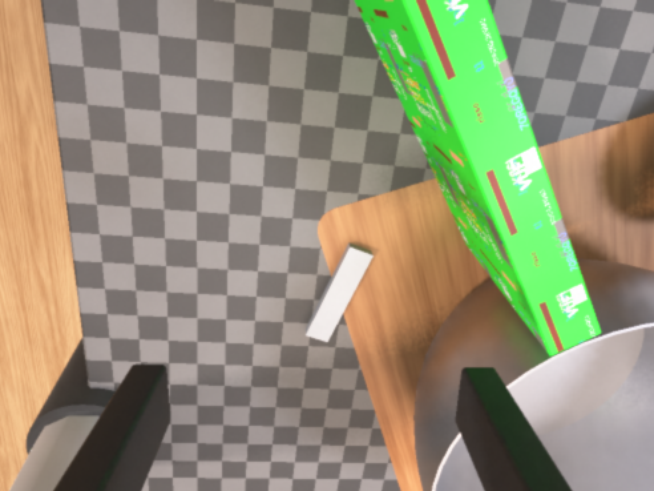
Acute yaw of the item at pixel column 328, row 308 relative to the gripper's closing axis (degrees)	68
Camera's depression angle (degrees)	64
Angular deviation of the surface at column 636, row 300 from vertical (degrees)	2
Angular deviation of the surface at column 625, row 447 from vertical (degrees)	22
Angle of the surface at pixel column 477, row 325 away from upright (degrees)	11
